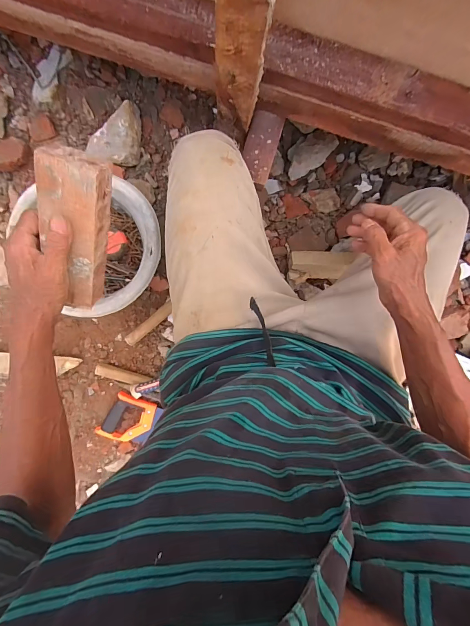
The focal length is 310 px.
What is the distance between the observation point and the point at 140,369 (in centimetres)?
78.1

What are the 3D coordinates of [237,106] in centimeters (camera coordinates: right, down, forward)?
(0.3, -30.1, 45.3)

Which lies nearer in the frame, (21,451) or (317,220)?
(21,451)

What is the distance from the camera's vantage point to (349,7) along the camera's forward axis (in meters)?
0.39

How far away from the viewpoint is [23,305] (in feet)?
1.02

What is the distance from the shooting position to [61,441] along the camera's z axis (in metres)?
0.35

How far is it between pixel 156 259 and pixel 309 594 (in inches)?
21.66

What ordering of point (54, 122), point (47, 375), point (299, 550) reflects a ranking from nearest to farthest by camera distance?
point (299, 550), point (47, 375), point (54, 122)

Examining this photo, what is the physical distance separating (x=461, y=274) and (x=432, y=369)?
20.98 inches

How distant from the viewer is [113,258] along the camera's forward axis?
2.006 ft

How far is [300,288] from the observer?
0.73m

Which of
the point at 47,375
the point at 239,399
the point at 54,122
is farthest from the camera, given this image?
the point at 54,122

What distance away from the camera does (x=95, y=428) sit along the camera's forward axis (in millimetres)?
790

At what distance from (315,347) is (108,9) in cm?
53.4

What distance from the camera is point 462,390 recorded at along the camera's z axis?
13.74 inches

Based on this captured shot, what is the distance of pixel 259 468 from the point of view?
0.736ft

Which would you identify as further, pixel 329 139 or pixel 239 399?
pixel 329 139

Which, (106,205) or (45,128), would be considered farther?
(45,128)

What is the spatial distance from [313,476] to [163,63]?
57.3cm

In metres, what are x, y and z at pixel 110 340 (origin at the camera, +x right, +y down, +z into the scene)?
(-0.307, 0.069, 0.767)

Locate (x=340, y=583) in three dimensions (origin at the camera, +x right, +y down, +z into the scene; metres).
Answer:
(0.046, 0.118, 0.137)

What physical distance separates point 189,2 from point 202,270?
34.6 centimetres

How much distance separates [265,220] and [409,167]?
350mm
